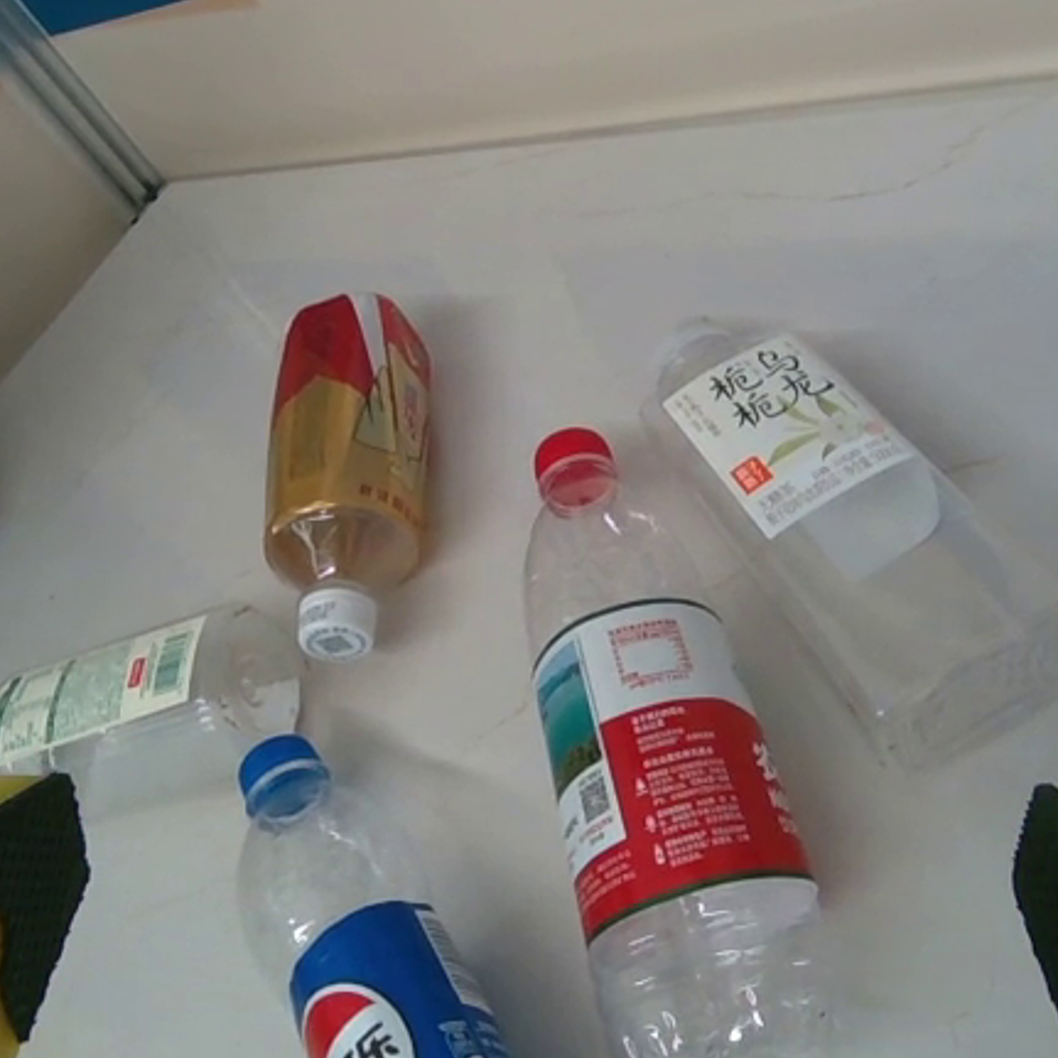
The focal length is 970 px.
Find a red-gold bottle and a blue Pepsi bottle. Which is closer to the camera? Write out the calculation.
Red-gold bottle: at (347, 445), depth ~ 40.9 cm
Blue Pepsi bottle: at (371, 973), depth ~ 26.4 cm
Depths: 26.4 < 40.9
Closer: blue Pepsi bottle
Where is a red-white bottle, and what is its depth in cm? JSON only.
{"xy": [651, 762], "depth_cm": 26.9}
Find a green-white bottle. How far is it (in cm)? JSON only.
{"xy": [101, 688], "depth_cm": 37.1}
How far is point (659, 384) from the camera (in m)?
0.381
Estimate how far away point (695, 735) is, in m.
0.273
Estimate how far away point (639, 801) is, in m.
0.264
